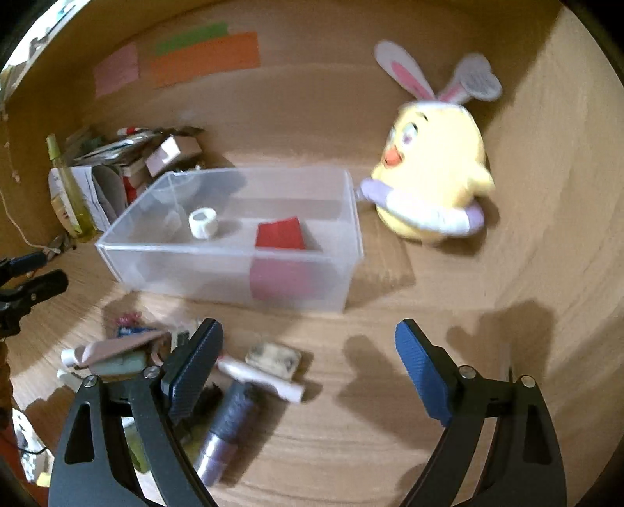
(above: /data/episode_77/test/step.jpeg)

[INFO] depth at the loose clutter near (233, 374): 16.4cm
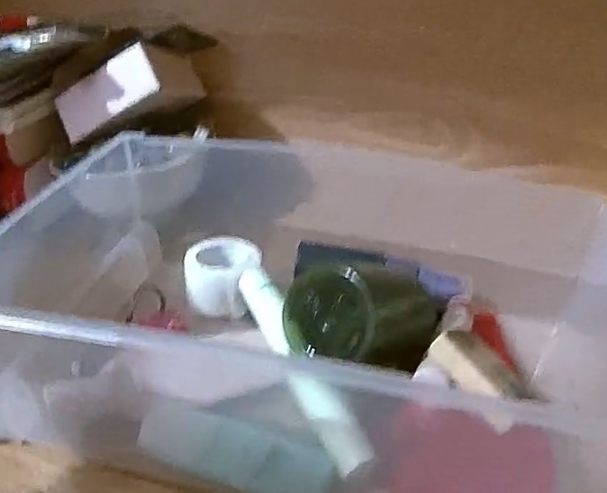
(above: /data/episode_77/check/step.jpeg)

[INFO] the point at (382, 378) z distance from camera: 13.6cm
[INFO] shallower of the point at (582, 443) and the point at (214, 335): the point at (582, 443)
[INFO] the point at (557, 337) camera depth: 27.4cm
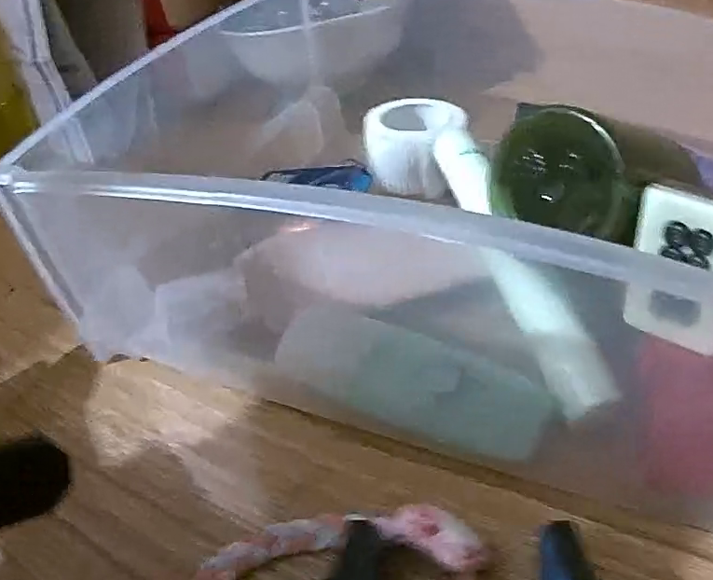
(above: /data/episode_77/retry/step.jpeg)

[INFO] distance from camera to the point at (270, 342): 13.4cm
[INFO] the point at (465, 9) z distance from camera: 20.6cm
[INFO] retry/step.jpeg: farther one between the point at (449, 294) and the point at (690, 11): the point at (690, 11)
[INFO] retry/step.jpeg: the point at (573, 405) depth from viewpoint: 9.9cm
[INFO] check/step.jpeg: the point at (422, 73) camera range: 34.1cm
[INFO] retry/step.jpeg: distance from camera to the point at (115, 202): 11.8cm
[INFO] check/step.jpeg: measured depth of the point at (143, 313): 28.0cm
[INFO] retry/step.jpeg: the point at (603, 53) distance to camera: 19.0cm
